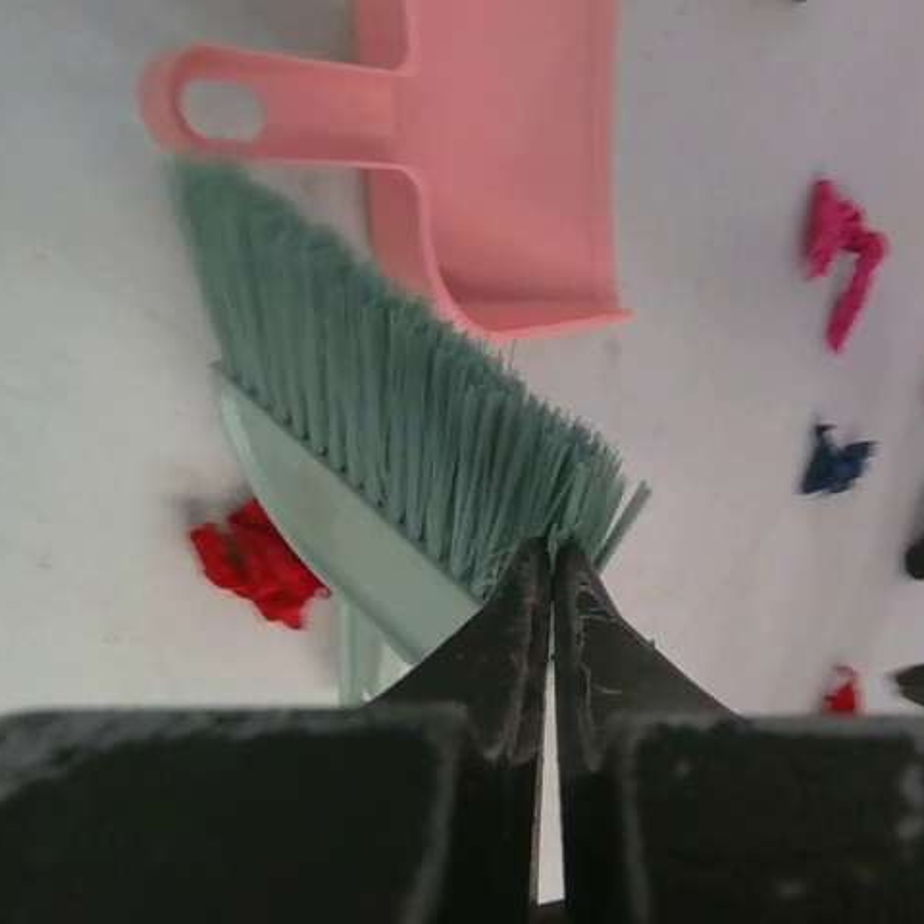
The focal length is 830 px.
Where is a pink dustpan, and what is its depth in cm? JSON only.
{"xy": [466, 114], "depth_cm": 29.2}
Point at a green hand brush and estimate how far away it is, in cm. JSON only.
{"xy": [414, 462], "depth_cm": 15.6}
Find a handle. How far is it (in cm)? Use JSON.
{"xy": [324, 101], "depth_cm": 22.2}
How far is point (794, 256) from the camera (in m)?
0.46
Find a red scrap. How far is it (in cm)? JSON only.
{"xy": [251, 563], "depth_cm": 24.6}
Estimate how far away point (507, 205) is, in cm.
31.3
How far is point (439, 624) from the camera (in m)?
0.17
